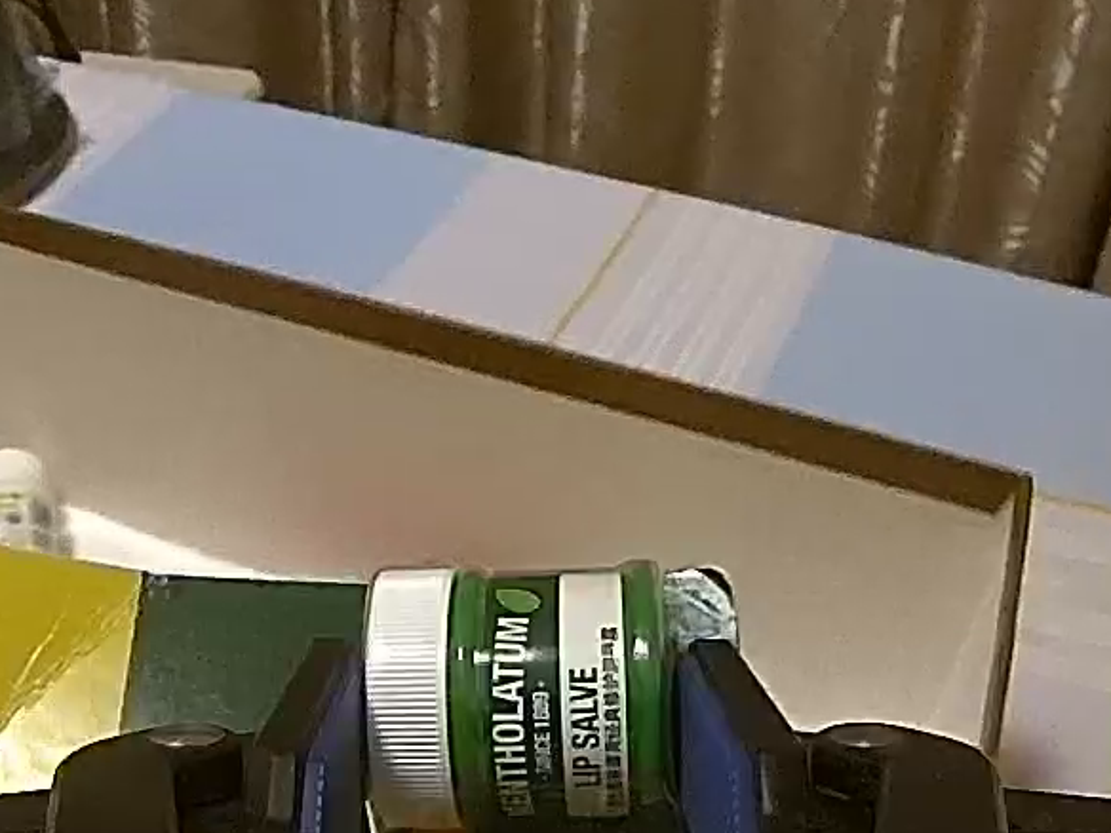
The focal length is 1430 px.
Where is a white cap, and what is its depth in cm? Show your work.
Pixel: (406, 600)
Endpoints: (409, 569), (413, 828)
Size in pixels = sqrt((413 - 409)^2 + (828 - 569)^2) = 259 px
Actual size: about 2.6 cm
Depth = focal length * actual size / size in pixels = 1430 * 2.6 / 259 = 14.4 cm
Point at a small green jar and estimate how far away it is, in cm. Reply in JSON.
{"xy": [522, 712], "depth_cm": 13.3}
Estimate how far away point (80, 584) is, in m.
0.17
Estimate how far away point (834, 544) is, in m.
0.33
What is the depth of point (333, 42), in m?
1.62
